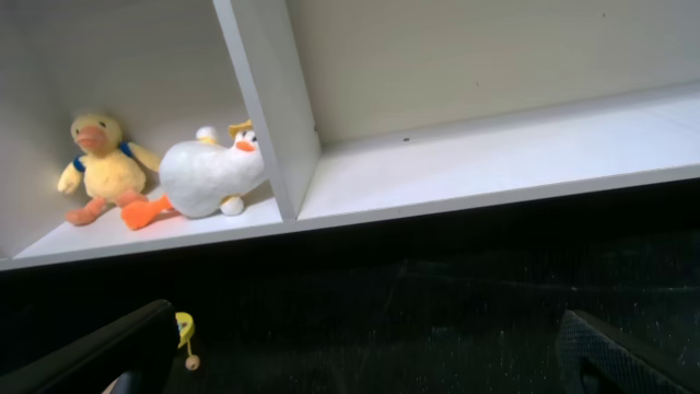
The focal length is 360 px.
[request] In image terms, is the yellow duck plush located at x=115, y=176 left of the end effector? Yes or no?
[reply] Yes.
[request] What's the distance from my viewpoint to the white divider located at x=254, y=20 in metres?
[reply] About 0.292 m.
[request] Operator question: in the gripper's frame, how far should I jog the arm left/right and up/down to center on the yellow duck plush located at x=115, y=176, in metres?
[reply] Left by 0.288 m, then down by 0.102 m.
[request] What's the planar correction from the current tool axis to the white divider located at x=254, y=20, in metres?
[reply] Left by 0.082 m, then up by 0.068 m.
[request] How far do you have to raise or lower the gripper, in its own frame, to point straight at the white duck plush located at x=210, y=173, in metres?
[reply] Down by 0.062 m.
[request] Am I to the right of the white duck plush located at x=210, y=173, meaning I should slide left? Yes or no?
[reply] Yes.
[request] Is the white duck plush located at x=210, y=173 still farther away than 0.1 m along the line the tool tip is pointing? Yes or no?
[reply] Yes.
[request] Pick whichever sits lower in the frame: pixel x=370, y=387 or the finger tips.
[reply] Pixel x=370, y=387.
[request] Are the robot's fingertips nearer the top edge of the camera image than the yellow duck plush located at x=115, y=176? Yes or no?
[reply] No.
